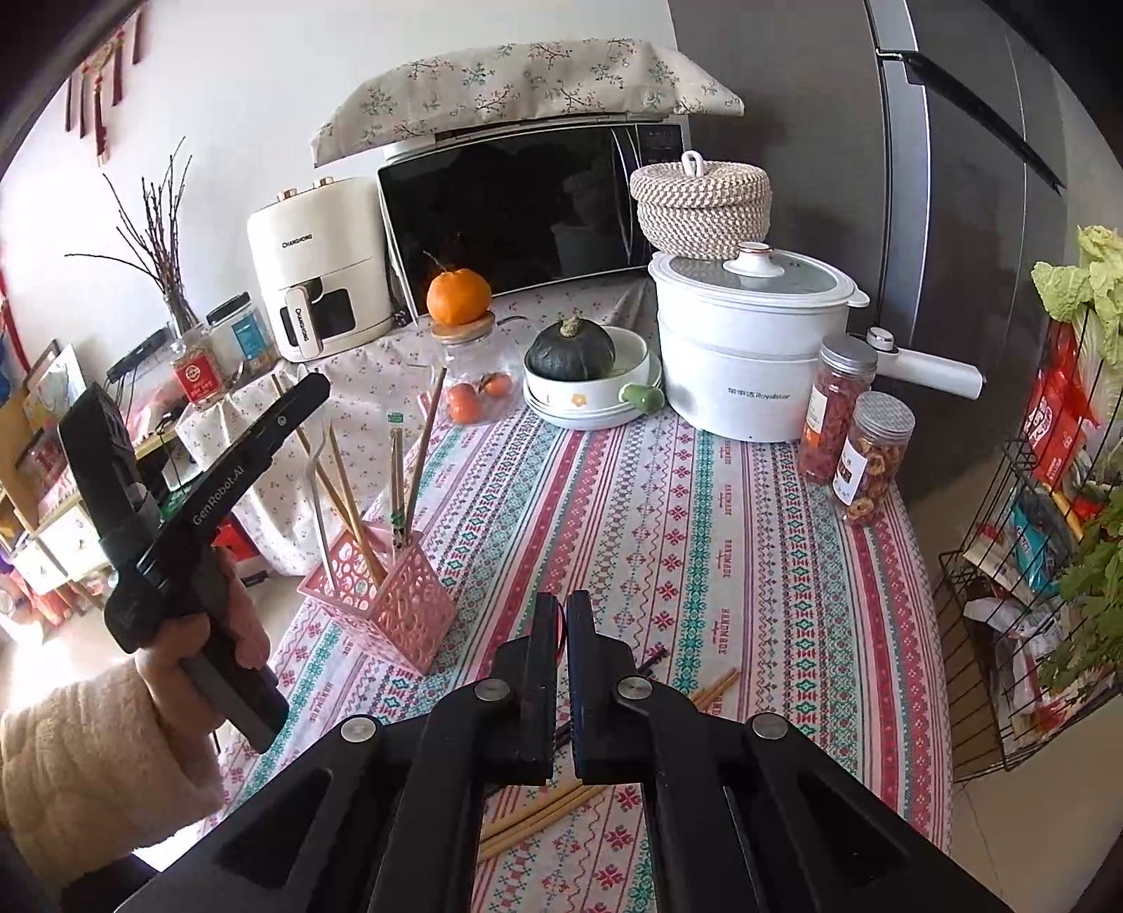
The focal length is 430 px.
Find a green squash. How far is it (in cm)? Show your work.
Location: (573, 352)
Edges: (528, 349), (615, 349)
Span in the image = 615 − 528 = 87 px
Real span ≈ 10.1 cm
Depth = focal length × real span / span in the image = 430 × 10.1 / 87 = 49.9 cm
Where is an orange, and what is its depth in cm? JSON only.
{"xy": [460, 296], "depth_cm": 46.5}
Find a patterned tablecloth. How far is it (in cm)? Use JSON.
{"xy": [702, 534], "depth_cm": 37.8}
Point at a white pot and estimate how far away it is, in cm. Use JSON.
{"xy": [752, 338], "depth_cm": 35.4}
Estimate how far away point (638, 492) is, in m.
0.429
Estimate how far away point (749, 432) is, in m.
0.431
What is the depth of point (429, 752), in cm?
6.0
